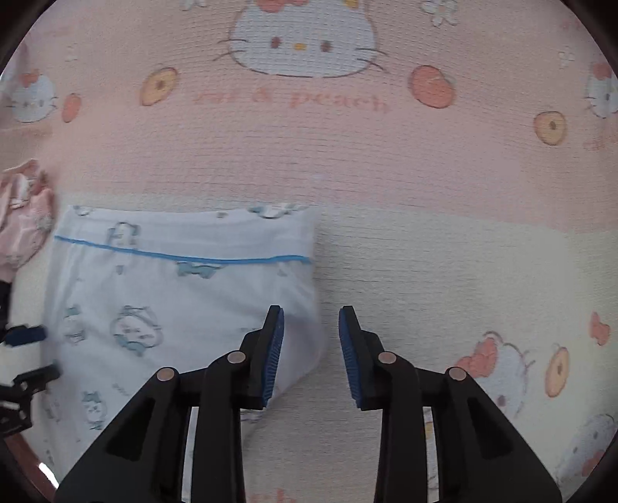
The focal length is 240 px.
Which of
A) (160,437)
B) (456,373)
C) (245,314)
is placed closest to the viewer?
(160,437)

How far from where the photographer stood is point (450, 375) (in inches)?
2.62

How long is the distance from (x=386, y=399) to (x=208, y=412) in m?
0.055

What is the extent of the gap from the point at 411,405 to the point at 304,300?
9.9 cm

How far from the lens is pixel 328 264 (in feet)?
0.576

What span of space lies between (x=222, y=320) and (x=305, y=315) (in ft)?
0.177

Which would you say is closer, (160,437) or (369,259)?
(160,437)

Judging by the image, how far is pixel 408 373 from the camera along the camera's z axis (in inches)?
2.73

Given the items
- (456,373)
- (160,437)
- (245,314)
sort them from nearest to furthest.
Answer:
(160,437) < (456,373) < (245,314)

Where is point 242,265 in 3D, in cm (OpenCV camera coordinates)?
(-4.3, 0.4, 15.4)

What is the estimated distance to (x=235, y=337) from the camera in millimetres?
140

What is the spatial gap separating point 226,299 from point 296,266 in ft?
0.167

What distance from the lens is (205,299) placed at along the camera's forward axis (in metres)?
0.147

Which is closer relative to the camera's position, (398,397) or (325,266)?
(398,397)

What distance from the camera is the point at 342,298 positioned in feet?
0.552

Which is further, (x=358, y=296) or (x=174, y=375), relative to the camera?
(x=358, y=296)

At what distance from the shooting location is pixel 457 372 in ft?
0.221

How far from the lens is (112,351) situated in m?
0.127

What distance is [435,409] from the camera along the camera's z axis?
0.064 m

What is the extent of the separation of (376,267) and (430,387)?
0.381ft

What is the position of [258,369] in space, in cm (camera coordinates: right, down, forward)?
(-1.7, 3.9, 7.6)

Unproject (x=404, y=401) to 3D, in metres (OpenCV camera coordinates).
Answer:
(0.029, 0.043, 0.058)

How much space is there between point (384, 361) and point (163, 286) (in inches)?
5.94
